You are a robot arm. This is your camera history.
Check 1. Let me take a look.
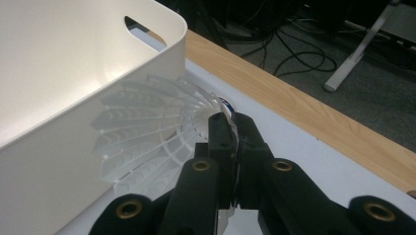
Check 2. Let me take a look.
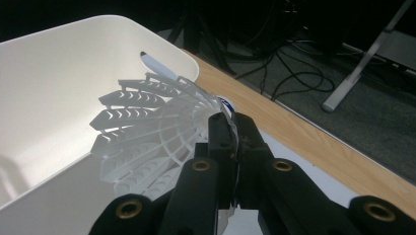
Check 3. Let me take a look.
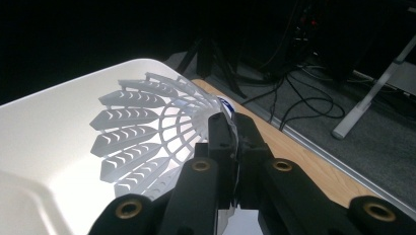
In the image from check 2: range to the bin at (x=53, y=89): 30 cm
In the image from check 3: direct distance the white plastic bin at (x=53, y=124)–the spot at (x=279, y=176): 31 cm
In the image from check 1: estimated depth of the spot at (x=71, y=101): 32 cm
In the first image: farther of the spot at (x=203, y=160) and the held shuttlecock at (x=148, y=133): The held shuttlecock at (x=148, y=133)
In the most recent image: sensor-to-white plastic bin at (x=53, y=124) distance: 28 cm
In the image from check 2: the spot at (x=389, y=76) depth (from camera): 154 cm
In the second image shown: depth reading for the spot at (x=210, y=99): 15 cm
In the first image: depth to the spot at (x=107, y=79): 35 cm
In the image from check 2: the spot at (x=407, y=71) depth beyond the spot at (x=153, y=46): 129 cm
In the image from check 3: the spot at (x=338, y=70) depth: 152 cm
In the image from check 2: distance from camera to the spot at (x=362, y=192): 34 cm
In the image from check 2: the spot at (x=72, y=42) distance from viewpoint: 28 cm
